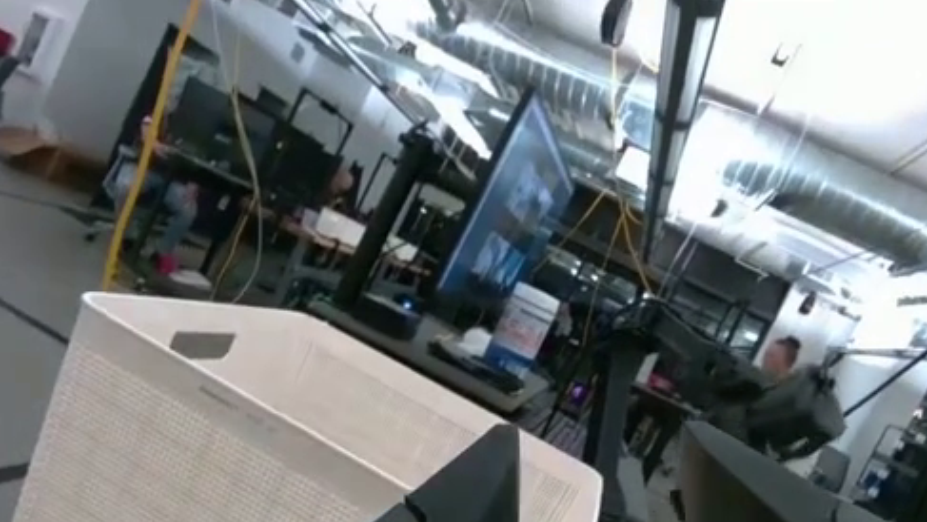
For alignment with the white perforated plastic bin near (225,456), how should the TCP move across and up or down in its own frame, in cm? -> 19.8 cm to the left, 13.7 cm down
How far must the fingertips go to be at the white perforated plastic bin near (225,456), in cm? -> 32.8 cm
